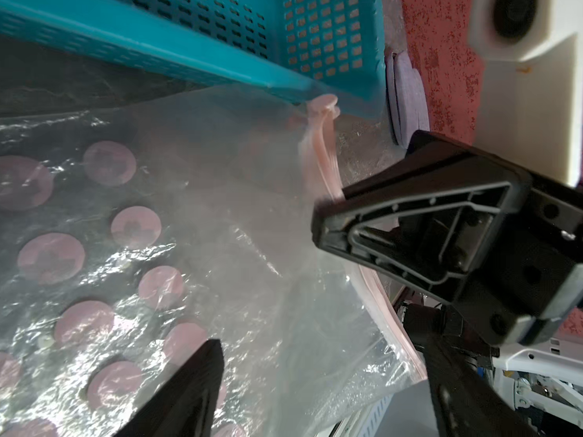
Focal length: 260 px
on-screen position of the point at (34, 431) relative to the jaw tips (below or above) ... Below.
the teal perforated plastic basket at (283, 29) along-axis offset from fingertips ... 255 millimeters.
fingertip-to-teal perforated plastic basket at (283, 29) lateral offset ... Left: 41 millimeters.
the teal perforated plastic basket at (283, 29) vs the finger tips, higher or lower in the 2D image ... Higher.
